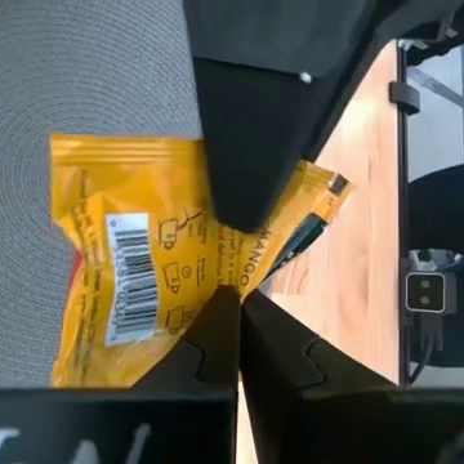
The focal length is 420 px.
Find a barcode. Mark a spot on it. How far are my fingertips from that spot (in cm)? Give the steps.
Where the fingertips would meet: pixel (239, 308), depth: about 11.0 cm
Barcode: pixel (133, 317), depth: about 10.6 cm
Ahead = object depth - fingertip depth = 10.6 - 11.0 = -0.4 cm
Right of the fingertips: about -2.7 cm
Down from the fingertips: about 0.2 cm
Distance = sqrt(ahead^2 + right^2 + down^2) = sqrt((-0.4)^2 + (-2.7)^2 + 0.2^2) = 2.7 cm
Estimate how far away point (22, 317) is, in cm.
27.5
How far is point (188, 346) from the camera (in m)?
0.07
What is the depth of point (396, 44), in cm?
53.2
